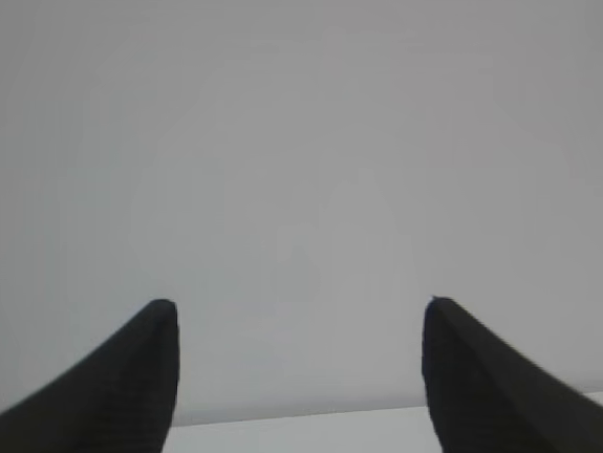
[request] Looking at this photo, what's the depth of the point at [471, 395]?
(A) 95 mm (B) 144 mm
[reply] (A)
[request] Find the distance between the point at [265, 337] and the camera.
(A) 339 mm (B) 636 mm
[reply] (B)
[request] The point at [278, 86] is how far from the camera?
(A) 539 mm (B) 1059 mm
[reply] (A)
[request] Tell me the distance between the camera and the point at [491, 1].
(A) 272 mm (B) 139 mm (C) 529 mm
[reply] (C)
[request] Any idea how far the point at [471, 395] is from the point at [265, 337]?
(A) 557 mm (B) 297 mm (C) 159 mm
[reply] (A)
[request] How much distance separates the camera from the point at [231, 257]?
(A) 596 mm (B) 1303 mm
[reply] (A)
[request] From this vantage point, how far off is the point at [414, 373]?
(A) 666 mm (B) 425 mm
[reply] (A)
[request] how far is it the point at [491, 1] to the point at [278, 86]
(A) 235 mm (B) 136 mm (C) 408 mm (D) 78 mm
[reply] (A)
